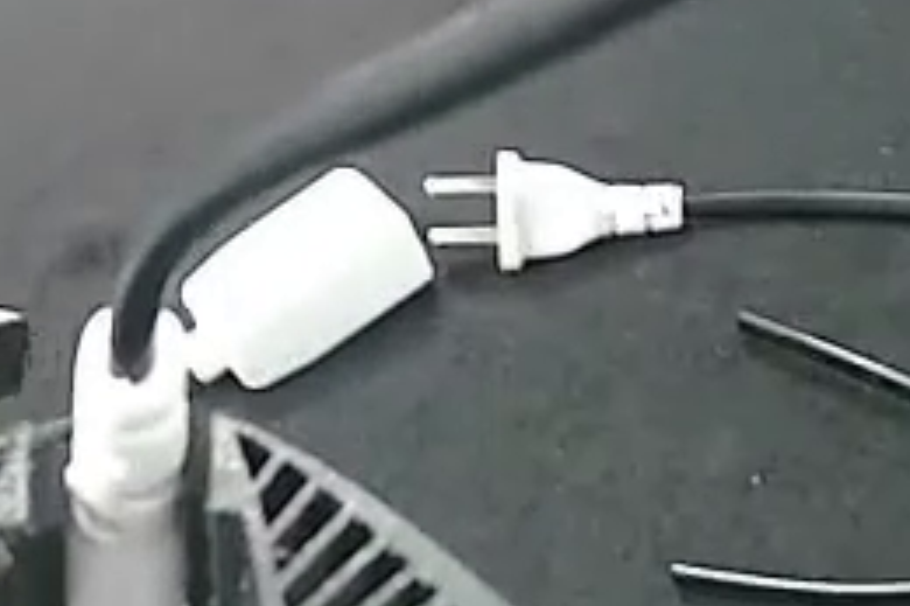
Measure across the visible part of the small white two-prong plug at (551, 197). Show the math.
True size: about 2.0 cm
Edge pixels: (542, 161), (565, 252)
Size in the image = sqrt((565 - 542)^2 + (252 - 161)^2) = 94 px
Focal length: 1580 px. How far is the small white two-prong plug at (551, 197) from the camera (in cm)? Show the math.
Depth = focal length * true size / size in the image = 1580 * 2.0 / 94 = 33.6 cm
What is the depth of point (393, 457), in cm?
32.2
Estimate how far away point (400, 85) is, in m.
0.079
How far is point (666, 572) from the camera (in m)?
0.278
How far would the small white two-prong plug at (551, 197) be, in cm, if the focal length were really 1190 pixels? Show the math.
Depth = focal length * true size / size in the image = 1190 * 2.0 / 94 = 25.3 cm
